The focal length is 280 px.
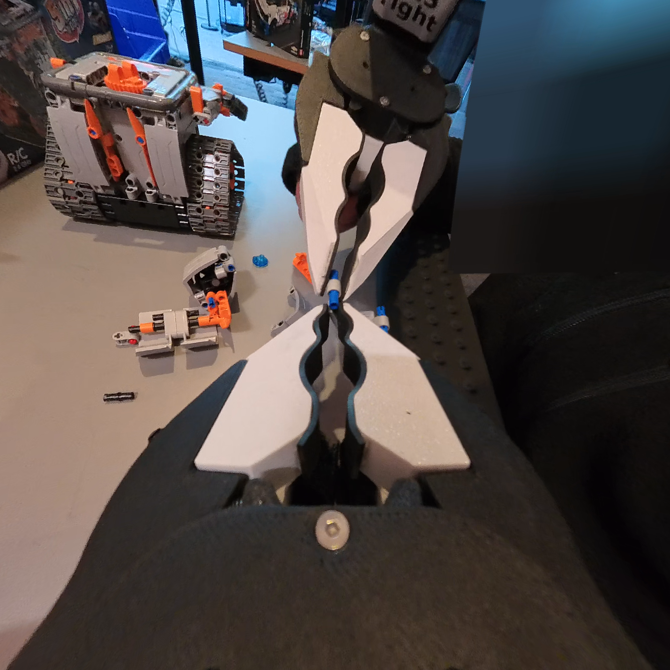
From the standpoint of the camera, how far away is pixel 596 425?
15.9 cm

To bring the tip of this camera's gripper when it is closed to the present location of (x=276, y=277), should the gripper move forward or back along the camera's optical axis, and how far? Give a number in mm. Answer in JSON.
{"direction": "forward", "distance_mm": 136}

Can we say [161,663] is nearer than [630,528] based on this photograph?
Yes

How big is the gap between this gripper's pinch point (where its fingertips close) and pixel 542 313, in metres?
0.164

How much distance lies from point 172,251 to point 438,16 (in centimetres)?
26.8

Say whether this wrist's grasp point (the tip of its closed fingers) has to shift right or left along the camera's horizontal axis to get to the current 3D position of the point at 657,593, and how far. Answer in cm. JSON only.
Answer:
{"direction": "right", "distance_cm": 16.2}

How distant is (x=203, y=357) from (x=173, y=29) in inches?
169.40

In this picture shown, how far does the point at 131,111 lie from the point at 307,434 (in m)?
0.283

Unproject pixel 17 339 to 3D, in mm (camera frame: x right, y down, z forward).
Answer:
(-224, 3, 199)

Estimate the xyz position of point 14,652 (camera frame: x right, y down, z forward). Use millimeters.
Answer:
(-136, 135, 119)

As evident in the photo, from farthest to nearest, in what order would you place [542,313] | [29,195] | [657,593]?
[29,195] > [542,313] > [657,593]

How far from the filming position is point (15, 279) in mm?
227

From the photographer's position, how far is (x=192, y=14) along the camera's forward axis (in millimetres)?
1088

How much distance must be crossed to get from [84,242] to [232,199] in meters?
0.159

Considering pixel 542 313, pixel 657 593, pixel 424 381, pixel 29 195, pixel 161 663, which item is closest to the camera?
pixel 161 663

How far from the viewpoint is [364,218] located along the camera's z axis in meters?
0.153

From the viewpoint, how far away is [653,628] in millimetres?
145

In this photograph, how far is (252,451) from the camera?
0.217ft

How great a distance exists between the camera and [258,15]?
54.31 inches

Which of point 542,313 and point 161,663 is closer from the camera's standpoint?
point 161,663

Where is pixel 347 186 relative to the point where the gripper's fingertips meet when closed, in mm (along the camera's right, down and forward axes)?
(8, -80, 28)

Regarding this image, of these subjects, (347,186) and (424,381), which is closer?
(424,381)

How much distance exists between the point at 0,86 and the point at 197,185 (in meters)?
0.209

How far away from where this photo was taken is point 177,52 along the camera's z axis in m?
2.771

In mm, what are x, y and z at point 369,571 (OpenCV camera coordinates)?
(5, 37, 44)

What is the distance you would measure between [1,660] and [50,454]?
0.085 m

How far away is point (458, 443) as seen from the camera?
0.223 ft
